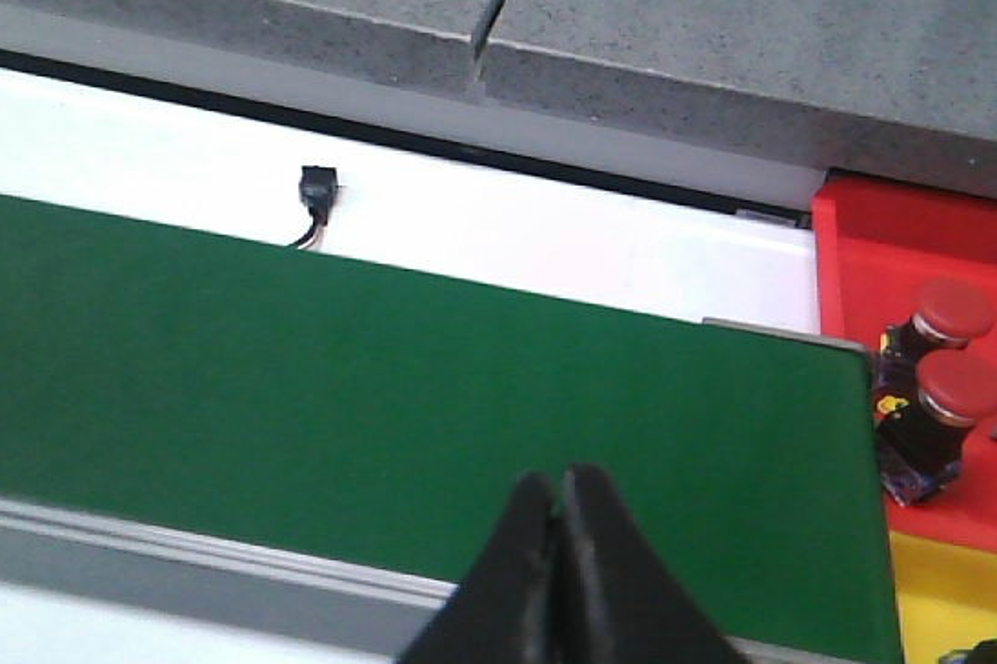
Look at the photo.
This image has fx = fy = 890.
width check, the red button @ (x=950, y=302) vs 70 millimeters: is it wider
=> No
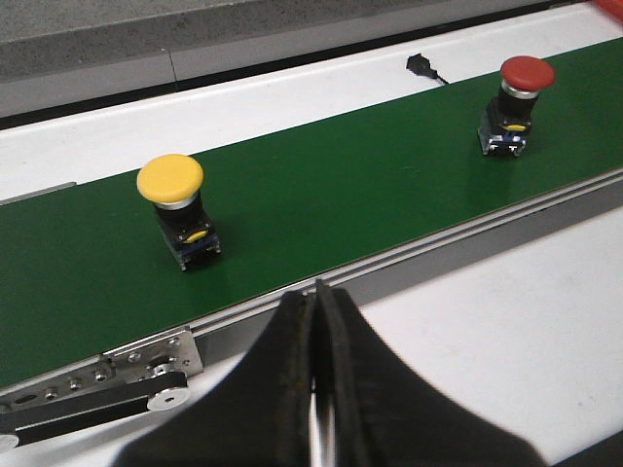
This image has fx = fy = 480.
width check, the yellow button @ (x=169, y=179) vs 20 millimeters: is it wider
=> Yes
